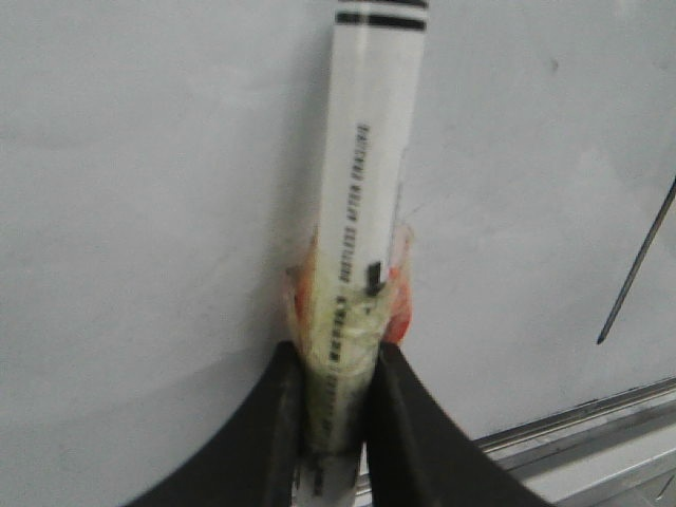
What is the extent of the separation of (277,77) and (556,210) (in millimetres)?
91

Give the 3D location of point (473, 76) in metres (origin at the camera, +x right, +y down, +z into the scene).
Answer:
(0.029, -0.033, 0.112)

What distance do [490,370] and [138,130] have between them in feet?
0.437

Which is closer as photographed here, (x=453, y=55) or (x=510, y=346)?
(x=453, y=55)

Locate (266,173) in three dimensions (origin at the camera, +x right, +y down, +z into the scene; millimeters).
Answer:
(-14, -12, 102)

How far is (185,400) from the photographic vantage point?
0.122 metres

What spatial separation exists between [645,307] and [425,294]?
0.108 meters

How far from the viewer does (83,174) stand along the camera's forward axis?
0.089m

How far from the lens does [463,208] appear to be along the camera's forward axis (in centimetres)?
13.0

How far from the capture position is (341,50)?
0.084 m

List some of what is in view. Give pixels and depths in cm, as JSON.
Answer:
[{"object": "pen", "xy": [370, 158], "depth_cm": 8.8}, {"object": "stroke", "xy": [636, 265], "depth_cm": 17.8}]

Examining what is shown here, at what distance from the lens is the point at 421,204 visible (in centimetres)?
12.3

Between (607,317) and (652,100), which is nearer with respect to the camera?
(652,100)

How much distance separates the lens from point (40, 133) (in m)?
0.083

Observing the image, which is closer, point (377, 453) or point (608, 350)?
point (377, 453)

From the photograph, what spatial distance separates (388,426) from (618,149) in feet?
0.345

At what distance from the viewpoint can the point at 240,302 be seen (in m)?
0.115

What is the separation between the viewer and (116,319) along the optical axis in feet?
0.343
